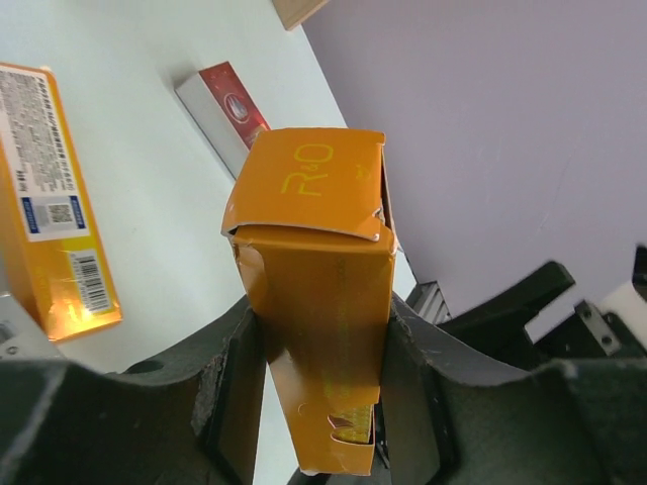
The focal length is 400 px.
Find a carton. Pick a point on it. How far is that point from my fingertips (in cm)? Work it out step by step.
Where the fingertips would meet: at (322, 292), depth ~ 14.9 cm
Carton: at (308, 224), depth ~ 9.2 cm
Forward = object depth - fingertip depth = 9.2 - 14.9 = -5.7 cm
Right of the fingertips ~ -0.2 cm
Down from the fingertips ~ -2.3 cm
Total distance = sqrt(forward**2 + right**2 + down**2) = sqrt((-5.7)**2 + (-0.2)**2 + (-2.3)**2) = 6.1 cm
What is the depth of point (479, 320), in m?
0.267
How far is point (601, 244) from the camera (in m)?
0.677
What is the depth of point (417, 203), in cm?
79.4
